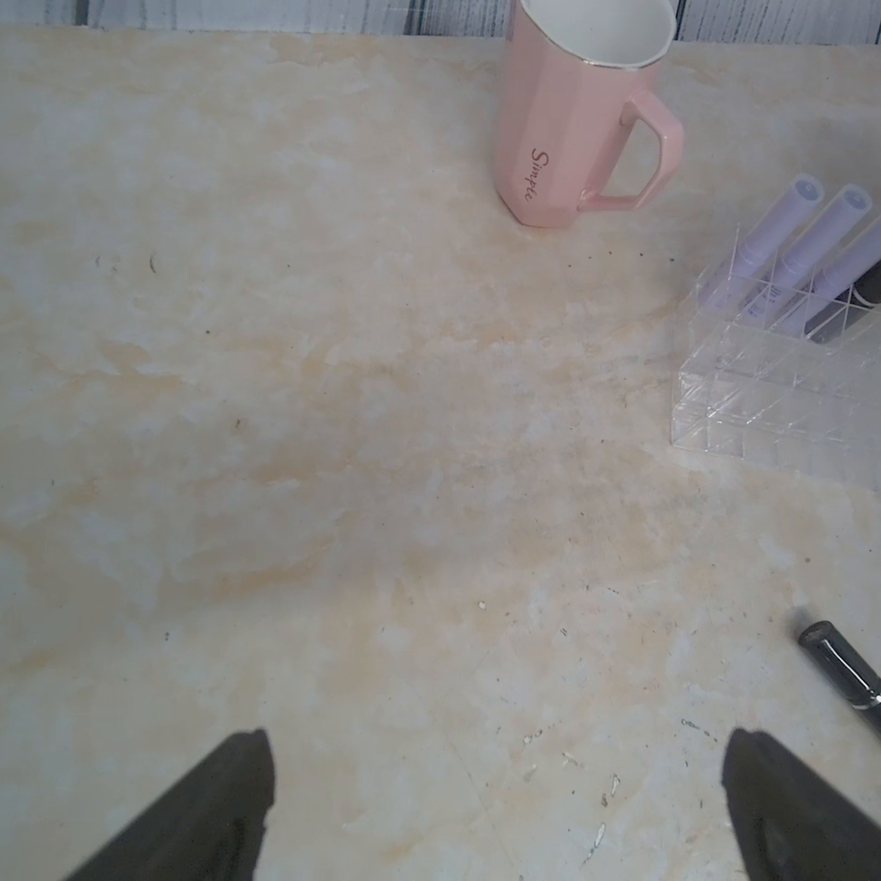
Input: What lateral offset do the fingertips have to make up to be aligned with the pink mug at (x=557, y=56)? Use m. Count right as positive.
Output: 0.035
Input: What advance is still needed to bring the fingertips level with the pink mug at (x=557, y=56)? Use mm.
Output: 228
